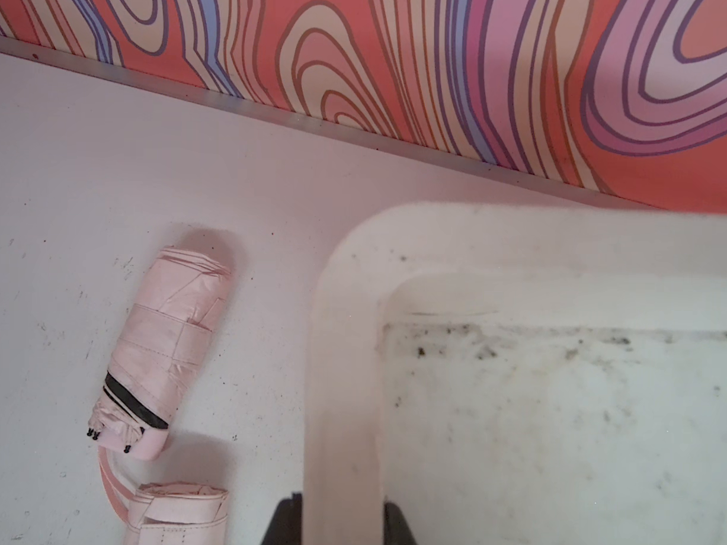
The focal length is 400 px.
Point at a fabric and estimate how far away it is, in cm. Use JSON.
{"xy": [180, 302], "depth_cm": 31.3}
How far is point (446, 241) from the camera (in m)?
0.098
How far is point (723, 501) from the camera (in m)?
0.117
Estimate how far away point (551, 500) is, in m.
0.112
